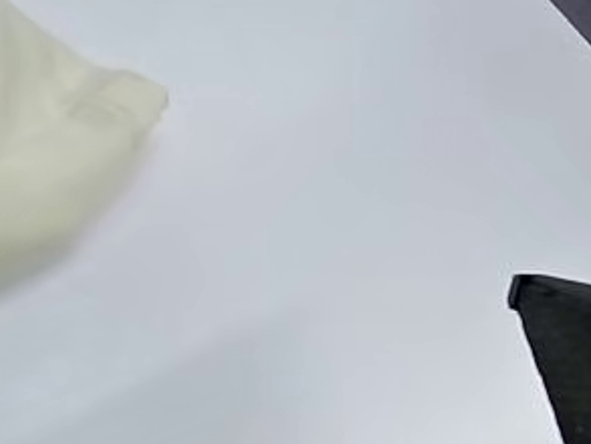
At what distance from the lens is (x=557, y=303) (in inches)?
3.62

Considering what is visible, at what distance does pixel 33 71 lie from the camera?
0.480 ft

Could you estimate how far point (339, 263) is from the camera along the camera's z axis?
0.602 ft

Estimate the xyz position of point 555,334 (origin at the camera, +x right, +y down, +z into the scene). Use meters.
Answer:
(0.037, 0.016, 0.092)

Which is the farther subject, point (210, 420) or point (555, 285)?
point (210, 420)

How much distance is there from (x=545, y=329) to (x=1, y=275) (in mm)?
99

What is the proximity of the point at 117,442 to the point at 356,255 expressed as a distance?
9.6 centimetres

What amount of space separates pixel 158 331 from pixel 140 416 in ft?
0.07

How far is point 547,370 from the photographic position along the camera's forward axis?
94 millimetres

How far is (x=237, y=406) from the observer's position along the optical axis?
0.14 m

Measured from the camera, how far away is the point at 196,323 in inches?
5.62

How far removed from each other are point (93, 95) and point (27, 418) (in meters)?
0.09

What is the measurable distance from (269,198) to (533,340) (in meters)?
0.10

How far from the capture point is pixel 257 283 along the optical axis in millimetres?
161

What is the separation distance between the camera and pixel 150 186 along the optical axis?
0.16m

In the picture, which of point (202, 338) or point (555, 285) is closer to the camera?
point (555, 285)

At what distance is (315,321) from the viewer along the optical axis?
0.17m

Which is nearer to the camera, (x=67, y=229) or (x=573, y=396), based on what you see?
(x=573, y=396)

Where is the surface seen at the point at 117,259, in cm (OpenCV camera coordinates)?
(-4.2, 0.9, 13.9)

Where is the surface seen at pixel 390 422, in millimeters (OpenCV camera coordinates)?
(24, 52, 160)

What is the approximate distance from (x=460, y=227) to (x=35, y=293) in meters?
0.16
